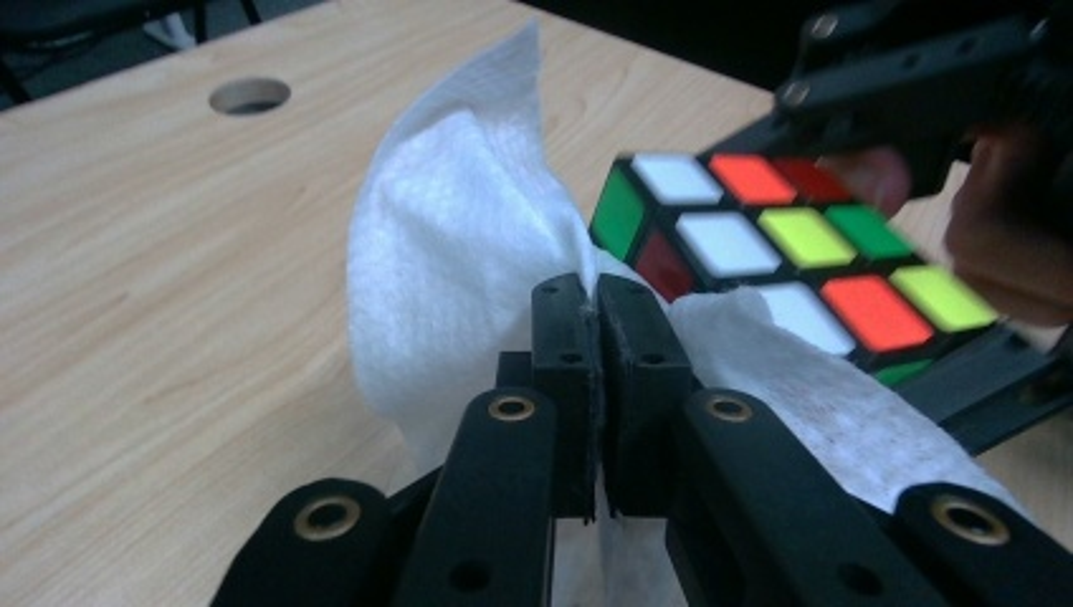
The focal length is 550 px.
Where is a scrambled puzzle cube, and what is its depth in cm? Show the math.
Position in the image: (725, 221)
Edge pixels: (609, 181), (990, 325)
Apparent size = √((990 - 609)² + (325 - 181)²) = 407 px
Physical size ≈ 7.0 cm
Depth = focal length · physical size / apparent size = 550 · 7.0 / 407 = 9.5 cm
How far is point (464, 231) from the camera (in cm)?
10.0
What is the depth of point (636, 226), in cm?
10.6
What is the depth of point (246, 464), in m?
0.192
